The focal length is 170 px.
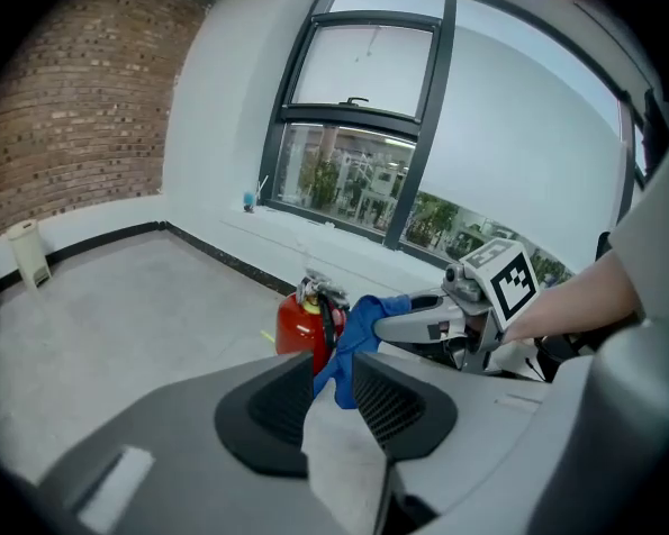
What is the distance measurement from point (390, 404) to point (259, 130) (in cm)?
129.6

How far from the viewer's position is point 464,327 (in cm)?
15.6

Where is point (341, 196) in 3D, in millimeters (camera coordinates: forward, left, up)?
(1013, -43, 447)

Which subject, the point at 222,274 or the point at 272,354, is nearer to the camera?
the point at 272,354

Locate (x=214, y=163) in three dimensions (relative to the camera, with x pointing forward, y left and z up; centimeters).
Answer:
(81.8, 74.0, 65.1)

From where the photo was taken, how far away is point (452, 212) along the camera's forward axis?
81.8cm

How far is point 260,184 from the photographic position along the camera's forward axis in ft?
3.442

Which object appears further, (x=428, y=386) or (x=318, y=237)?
(x=318, y=237)

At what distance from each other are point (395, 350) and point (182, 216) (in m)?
1.812

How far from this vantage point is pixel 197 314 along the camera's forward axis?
0.633 meters

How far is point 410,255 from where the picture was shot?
91.8 cm

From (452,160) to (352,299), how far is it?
0.913 meters

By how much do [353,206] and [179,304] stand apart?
3.605ft

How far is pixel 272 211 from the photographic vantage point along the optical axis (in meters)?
1.032

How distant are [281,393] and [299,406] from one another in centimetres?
2.9

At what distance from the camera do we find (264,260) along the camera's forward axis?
2.984 ft

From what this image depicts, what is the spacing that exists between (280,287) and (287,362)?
2.897ft

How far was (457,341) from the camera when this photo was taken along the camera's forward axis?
17.7 cm

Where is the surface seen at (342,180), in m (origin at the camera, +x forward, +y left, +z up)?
(0.980, -0.050, 0.538)

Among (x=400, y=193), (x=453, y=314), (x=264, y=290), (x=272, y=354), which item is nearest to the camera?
(x=453, y=314)

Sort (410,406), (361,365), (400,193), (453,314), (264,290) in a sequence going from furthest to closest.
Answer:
(264,290), (400,193), (453,314), (361,365), (410,406)

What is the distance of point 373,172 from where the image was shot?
90.4 cm
